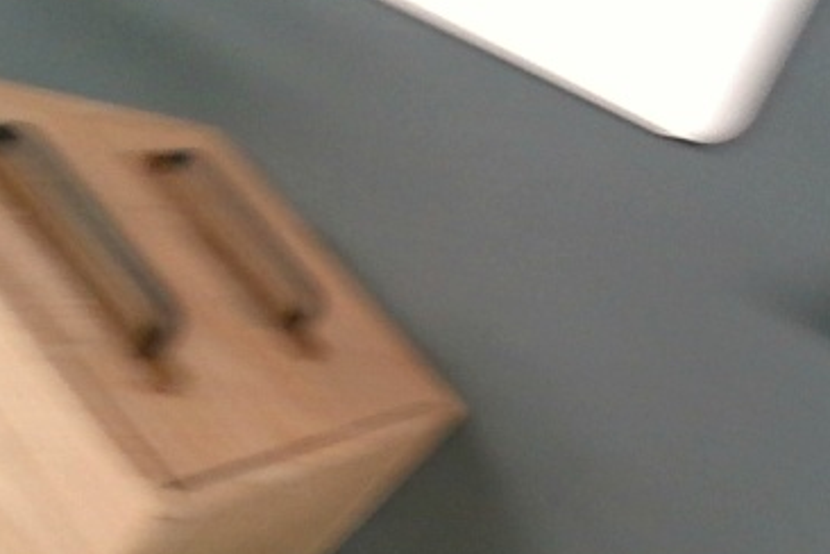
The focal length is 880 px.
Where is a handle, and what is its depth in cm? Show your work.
Position in the image: (30, 166)
Endpoints: (58, 248), (106, 210)
Apparent span = sqrt((106 - 58)^2 + (248 - 210)^2) = 61 px
Real span ≈ 3.4 cm
Distance from the camera = focal length * real span / apparent span = 880 * 3.4 / 61 = 49.0 cm
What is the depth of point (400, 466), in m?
0.71
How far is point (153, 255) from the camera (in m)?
0.52
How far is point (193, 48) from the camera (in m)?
0.77
